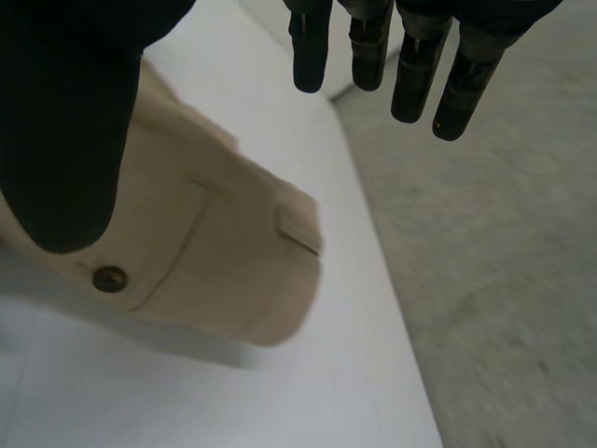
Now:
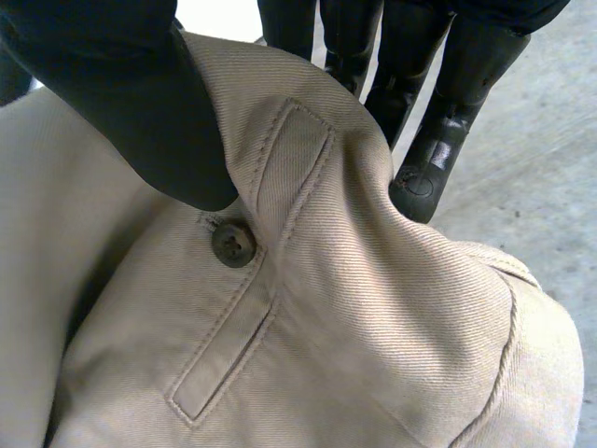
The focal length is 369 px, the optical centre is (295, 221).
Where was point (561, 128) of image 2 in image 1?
out of view
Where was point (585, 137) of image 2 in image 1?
out of view
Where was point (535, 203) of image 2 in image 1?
out of view
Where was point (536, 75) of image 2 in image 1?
out of view
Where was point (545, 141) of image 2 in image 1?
out of view
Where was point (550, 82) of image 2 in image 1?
out of view
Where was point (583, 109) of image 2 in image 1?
out of view
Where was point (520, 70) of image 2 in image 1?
out of view
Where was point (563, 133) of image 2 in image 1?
out of view
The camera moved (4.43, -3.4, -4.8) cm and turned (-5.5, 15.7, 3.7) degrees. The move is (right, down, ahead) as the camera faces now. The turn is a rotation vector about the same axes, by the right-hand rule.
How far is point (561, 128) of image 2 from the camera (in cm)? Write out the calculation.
In image 1: out of view, so can't triangulate
Estimated depth ≈ 57.1 cm
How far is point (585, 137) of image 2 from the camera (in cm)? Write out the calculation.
In image 1: out of view, so can't triangulate
Estimated depth ≈ 55.3 cm
